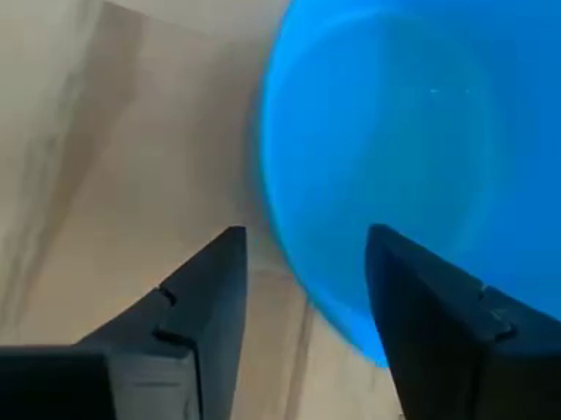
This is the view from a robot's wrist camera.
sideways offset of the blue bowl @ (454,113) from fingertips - 2.0 inches right
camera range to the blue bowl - 6.1 inches
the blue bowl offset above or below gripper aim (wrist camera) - 0.6 inches up
